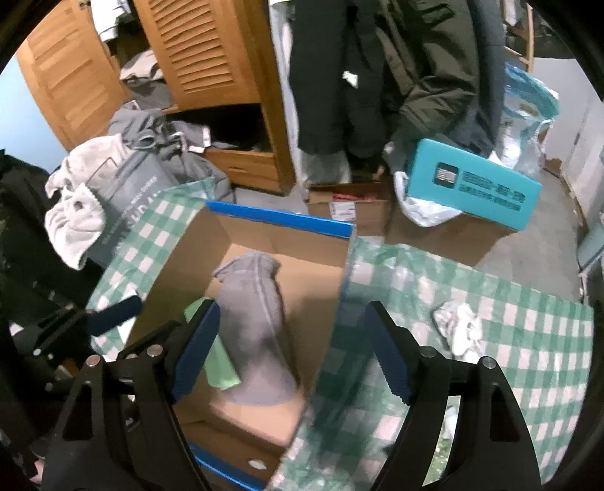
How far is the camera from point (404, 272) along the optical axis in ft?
1.017

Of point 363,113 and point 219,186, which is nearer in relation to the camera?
point 363,113

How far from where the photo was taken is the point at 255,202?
3.202 ft

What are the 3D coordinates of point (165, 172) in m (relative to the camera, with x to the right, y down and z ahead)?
(-0.357, -0.201, 0.565)

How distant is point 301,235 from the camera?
1.023ft

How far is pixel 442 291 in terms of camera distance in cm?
29.3

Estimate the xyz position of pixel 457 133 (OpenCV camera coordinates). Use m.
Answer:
(0.355, -0.238, 0.366)

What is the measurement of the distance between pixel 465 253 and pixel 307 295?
544mm

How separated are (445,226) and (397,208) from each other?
0.157 meters

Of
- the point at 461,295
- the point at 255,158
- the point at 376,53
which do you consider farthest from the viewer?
the point at 255,158

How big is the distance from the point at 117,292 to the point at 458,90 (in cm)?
79.9

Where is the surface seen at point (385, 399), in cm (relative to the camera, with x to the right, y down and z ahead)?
(12.0, 19.8, 23.2)

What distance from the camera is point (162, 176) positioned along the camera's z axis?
0.557m

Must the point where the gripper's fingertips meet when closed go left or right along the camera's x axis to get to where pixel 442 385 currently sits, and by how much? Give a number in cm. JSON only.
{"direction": "right", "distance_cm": 4.6}

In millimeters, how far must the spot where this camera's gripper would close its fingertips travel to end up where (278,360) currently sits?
169

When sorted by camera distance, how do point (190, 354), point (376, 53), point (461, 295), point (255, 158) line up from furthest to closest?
1. point (255, 158)
2. point (376, 53)
3. point (461, 295)
4. point (190, 354)

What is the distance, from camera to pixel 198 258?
0.340 m

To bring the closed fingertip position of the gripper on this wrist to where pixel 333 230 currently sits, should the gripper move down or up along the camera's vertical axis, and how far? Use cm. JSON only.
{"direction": "up", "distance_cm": 5.2}

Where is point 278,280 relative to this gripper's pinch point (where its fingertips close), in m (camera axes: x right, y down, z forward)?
(-0.023, 0.020, 0.230)

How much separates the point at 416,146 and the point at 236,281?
42.0cm

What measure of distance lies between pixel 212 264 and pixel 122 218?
0.332 meters

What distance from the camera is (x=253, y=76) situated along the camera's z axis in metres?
0.520

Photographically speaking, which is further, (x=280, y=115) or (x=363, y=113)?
(x=280, y=115)

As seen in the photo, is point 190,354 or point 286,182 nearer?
point 190,354

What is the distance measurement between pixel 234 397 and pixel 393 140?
55.6 cm

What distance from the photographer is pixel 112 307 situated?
0.137 metres

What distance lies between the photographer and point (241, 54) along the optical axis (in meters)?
0.464
